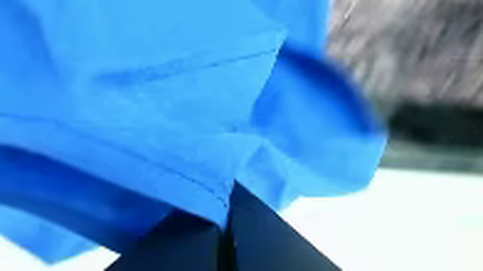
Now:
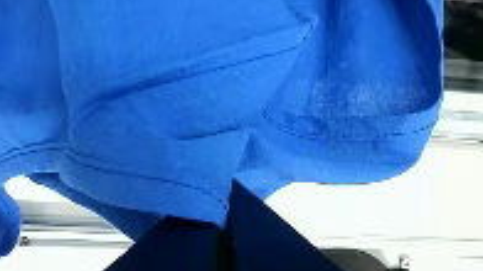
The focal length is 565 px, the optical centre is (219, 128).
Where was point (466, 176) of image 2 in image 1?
[398, 249]
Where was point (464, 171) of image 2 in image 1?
[396, 245]
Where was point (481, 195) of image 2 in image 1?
[414, 268]
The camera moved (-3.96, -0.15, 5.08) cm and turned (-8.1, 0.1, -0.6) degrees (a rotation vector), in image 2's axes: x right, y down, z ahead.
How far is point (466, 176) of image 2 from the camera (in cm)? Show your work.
Match in image 1: (398, 249)
Lens distortion: small
With the camera's turn undone = (398, 249) rotated by (8.1, -0.1, 0.6) degrees = (393, 169)
Parallax in x = 393 − 466 = -73 px
Pixels from centre = 393 − 219 = 174 px
Depth = (focal length × move right − pixels from centre × move ahead) / parallax = (565 × (-3.96) − 174 × 5.08) / (-73) = (-2237.4 − 883.92) / (-73) = -3121.32 / (-73) = 42.8 cm
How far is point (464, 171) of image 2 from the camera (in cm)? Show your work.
Match in image 1: (396, 245)
Lens distortion: small
With the camera's turn undone = (396, 245) rotated by (8.1, -0.1, 0.6) degrees = (391, 165)
Parallax in x = 391 − 464 = -73 px
Pixels from centre = 391 − 219 = 172 px
Depth = (focal length × move right − pixels from centre × move ahead) / parallax = (565 × (-3.96) − 172 × 5.08) / (-73) = (-2237.4 − 873.76) / (-73) = -3111.16 / (-73) = 42.6 cm
